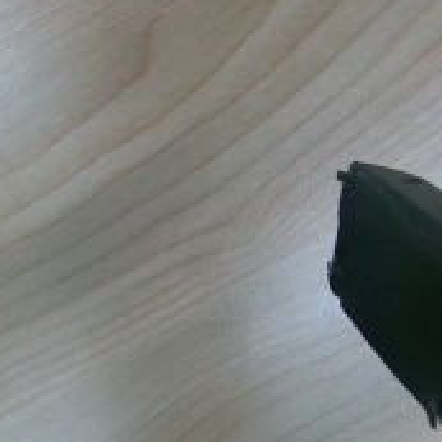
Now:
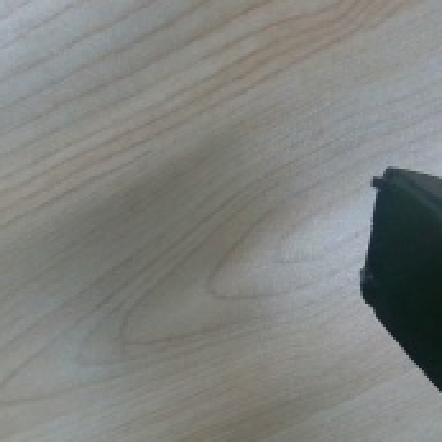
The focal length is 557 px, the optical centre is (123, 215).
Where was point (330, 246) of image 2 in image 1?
out of view
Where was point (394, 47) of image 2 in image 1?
[300, 276]
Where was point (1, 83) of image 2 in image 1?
out of view
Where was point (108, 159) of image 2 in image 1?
[54, 375]
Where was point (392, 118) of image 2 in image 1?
[302, 338]
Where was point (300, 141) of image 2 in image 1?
[223, 359]
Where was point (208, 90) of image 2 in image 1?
[140, 314]
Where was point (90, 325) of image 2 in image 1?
out of view
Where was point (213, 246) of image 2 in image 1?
out of view
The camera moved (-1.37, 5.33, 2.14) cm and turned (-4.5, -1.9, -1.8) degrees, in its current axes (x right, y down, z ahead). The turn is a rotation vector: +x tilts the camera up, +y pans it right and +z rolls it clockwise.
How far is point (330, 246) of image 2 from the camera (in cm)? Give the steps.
In image 1: out of view, so can't triangulate
Estimated depth ≈ 15.8 cm
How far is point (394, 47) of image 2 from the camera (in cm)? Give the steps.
In image 1: (300, 276)
Lens distortion: small
Without the rotation = (300, 276) rotated by (4.5, 1.9, 1.8) degrees = (318, 238)
Parallax in y = 238 - 47 = 191 px
Pixels from centre = 238 - 215 = 23 px
Depth = (focal length × move down - pixels from centre × move ahead) / parallax = (557 × 5.33 - 23 × 2.14) / 191 = (2968.81 - 49.22) / 191 = 2919.59 / 191 = 15.3 cm
